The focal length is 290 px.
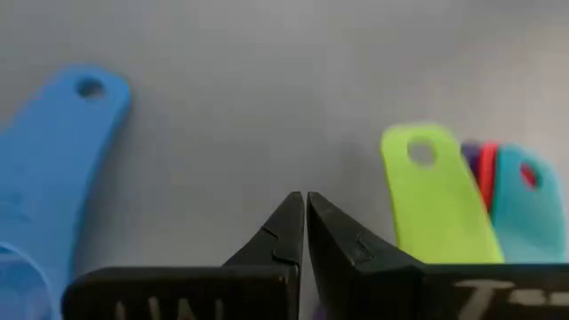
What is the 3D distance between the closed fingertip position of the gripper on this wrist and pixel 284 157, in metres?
0.025

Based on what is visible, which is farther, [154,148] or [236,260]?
[154,148]

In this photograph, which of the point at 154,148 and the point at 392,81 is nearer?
the point at 154,148

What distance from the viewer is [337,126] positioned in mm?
127

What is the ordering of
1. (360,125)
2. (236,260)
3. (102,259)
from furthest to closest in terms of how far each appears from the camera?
1. (360,125)
2. (102,259)
3. (236,260)

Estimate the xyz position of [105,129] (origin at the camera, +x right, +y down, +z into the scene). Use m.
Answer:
(-0.059, -0.011, 0.098)

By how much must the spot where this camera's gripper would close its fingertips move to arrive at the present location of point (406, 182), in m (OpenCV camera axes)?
(0.036, -0.010, 0.000)

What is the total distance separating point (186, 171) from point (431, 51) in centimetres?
12.2

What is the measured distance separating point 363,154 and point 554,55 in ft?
0.402

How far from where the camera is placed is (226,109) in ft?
0.380

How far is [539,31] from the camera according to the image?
15.1 cm

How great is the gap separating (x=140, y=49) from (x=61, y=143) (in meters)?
0.043

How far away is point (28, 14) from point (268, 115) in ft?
0.293

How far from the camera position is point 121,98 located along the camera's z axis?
10.2 centimetres

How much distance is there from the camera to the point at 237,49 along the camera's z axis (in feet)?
0.381

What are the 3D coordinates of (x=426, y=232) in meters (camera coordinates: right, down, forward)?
(0.050, 0.025, 0.101)

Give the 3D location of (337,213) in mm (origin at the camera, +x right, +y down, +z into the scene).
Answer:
(16, 15, 86)

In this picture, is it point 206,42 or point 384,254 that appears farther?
point 206,42

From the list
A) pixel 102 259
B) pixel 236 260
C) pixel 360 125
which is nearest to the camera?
pixel 236 260

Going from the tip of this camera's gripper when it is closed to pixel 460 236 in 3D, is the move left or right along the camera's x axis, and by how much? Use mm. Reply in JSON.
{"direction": "right", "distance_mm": 50}

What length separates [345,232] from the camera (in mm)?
74

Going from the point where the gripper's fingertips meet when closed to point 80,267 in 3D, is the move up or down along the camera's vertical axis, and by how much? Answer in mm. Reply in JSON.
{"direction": "down", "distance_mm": 20}

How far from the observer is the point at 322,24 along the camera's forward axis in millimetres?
124

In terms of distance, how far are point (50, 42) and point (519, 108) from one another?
0.209 m

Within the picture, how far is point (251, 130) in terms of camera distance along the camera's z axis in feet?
0.389

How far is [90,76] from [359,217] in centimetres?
11.7

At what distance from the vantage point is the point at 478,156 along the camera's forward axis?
0.384 ft
